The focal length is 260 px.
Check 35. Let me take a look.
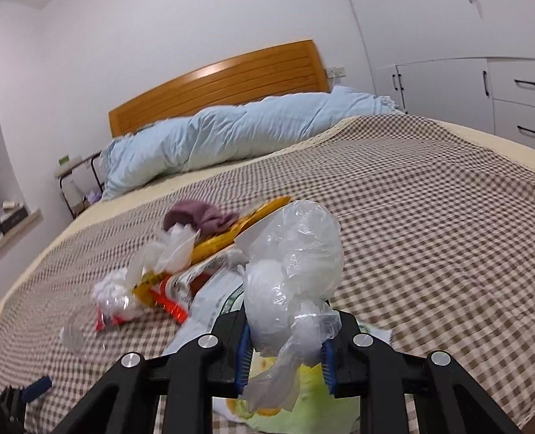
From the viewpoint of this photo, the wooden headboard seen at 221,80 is 175.7 cm away.
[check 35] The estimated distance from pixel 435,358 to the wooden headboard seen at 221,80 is 206.2 cm.
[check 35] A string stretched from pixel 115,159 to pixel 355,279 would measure 143.4 cm.
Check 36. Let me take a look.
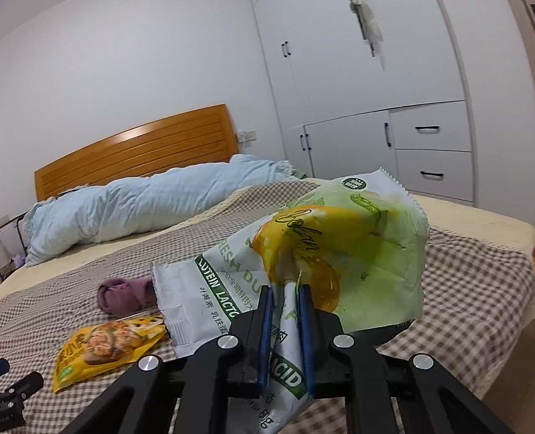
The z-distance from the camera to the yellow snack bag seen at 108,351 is 25.0 cm.
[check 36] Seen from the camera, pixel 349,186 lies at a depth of 13.5 cm.
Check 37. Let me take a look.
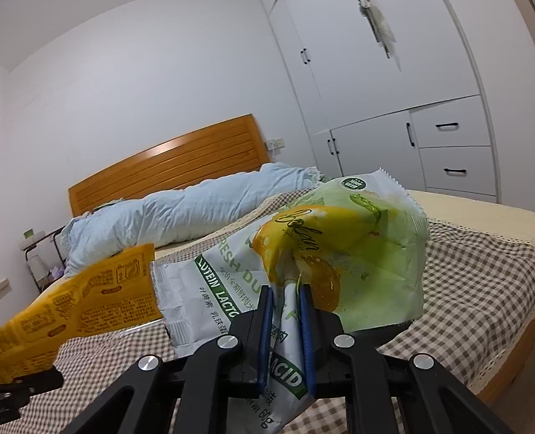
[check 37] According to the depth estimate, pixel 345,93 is 145.0 cm from the camera.
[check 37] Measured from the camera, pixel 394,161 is 127.7 cm away.
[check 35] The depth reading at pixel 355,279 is 24.9 cm.
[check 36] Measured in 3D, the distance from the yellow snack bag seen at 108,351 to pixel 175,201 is 67.3 cm.
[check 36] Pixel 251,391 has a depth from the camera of 6.2 cm.
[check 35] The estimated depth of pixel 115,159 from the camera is 125.0 cm.
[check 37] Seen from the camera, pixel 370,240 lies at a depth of 11.2 cm.
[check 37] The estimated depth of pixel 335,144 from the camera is 183.6 cm.
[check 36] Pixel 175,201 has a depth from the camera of 87.3 cm.
